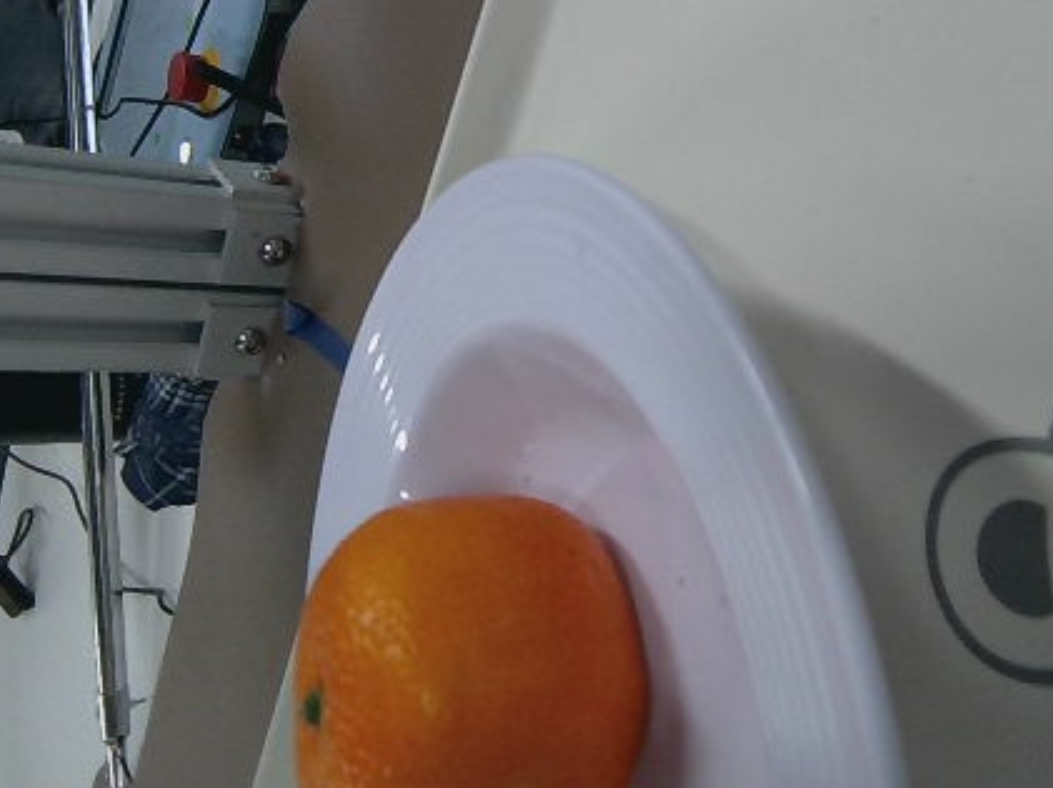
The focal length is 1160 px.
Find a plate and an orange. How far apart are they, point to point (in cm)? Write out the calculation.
Plate: pixel (551, 353), depth ≈ 20.8 cm
Orange: pixel (473, 671), depth ≈ 17.6 cm
Offset across the image ≈ 4.7 cm
Depth offset = 20.8 - 17.6 = 3.2 cm
Distance = √(offset across the image² + depth offset²) = √(4.7² + 3.2²) = 5.7 cm
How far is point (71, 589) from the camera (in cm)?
94.4
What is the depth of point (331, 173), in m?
0.37
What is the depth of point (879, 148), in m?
0.20
